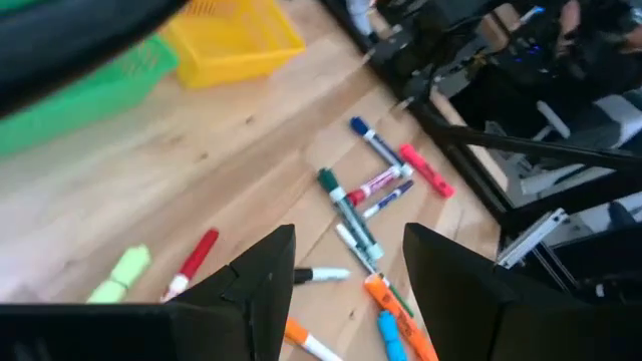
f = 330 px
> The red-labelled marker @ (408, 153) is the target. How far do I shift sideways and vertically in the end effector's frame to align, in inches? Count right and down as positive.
(4.9, 3.0)
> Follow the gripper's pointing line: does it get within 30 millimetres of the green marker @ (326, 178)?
no
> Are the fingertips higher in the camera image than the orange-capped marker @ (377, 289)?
yes
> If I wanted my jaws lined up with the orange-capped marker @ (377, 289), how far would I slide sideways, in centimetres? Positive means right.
4.8
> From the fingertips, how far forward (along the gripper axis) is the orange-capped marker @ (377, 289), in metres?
0.195
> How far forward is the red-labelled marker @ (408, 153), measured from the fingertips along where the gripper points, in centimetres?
40.7
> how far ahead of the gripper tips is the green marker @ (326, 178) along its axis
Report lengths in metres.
0.262
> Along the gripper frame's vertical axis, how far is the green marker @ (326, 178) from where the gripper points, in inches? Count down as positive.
2.7
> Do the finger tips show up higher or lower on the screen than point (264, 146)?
lower
